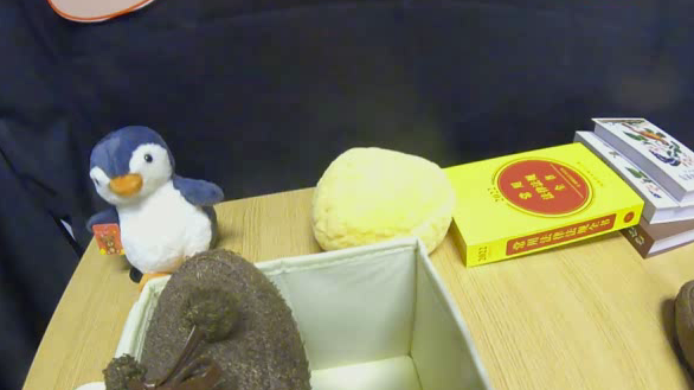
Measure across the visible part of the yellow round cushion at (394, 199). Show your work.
Actual size ≈ 16.0 cm
Edge pixels: (313, 198), (455, 200)
Size in the image = sqrt((455 - 313)^2 + (200 - 198)^2) = 142 px
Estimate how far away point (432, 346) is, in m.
0.240
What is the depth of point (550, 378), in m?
0.285
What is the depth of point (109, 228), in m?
0.454
